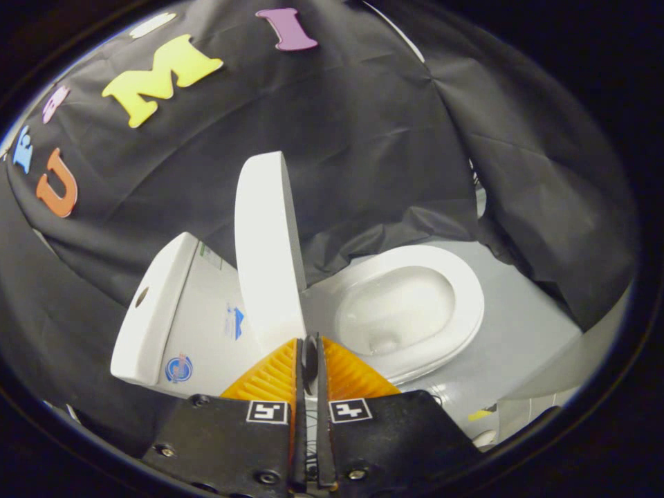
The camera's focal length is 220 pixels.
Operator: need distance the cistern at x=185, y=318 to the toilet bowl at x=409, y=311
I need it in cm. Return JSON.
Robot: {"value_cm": 47.0}
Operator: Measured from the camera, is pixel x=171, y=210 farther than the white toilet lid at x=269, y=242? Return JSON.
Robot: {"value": true}
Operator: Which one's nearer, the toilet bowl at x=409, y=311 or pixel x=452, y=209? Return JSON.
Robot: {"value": "toilet bowl at x=409, y=311"}
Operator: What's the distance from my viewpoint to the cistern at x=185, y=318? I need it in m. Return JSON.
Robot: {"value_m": 0.262}
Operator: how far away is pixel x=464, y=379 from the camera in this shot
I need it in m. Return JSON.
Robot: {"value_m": 0.518}
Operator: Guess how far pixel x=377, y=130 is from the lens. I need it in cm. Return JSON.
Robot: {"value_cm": 75.6}
